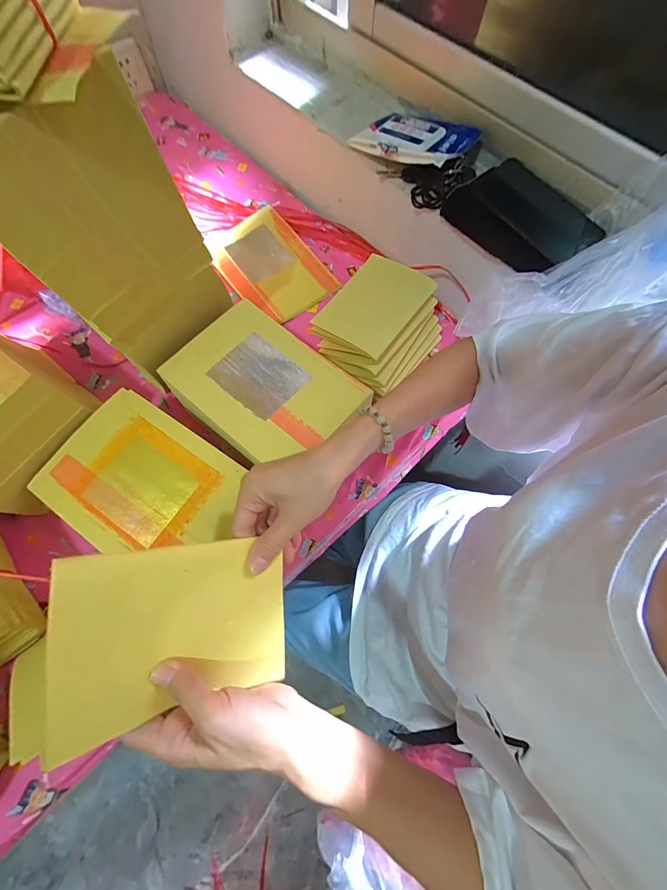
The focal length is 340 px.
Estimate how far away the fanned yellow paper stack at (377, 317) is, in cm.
50.7
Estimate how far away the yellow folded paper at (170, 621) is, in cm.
25.7
